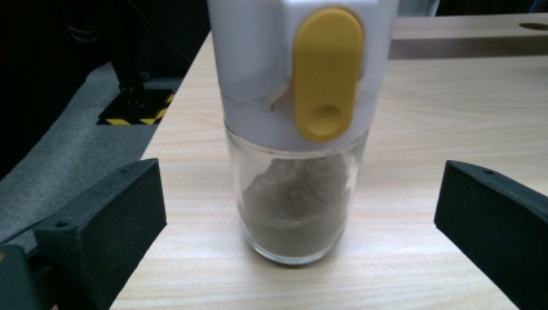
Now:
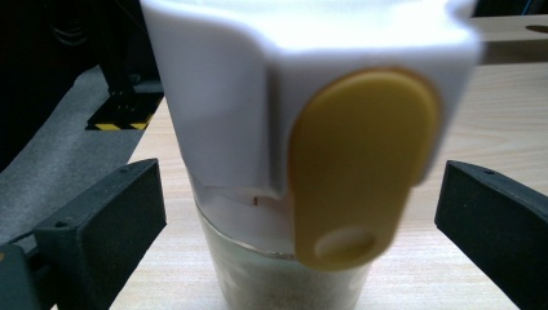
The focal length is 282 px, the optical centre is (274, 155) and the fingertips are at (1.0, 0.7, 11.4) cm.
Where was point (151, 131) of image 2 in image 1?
[173, 110]
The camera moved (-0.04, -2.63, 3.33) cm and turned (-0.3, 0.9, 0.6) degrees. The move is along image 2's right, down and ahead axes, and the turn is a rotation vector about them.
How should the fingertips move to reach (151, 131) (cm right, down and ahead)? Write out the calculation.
Same point in image 1: (173, 110)
Lens distortion: small
Without the rotation = (173, 110) rotated by (0.3, -0.9, -0.6) degrees = (167, 109)
Parallax in y = 109 - 131 = -22 px
Pixels from centre = 109 - 155 = -46 px
Depth = (focal length × move down - pixels from centre × move ahead) / parallax = (282 × (-2.63) - (-46) × 3.33) / (-22) = (-741.66 - (-153.18)) / (-22) = -588.48 / (-22) = 26.7 cm
Right of the camera = (x - centre x) × depth / focal length = (151 - 274) × 26.7 / 282 = -11.6 cm
Down from the camera = (y - centre y) × depth / focal length = (131 - 155) × 26.7 / 282 = -2.3 cm
Offset = (right, down, depth) - fingertips = (-11.6, -2.3, 26.7) - (1.0, 0.7, 11.4) = (-12.6, -3.0, 15.3) cm
Between the fingers? no
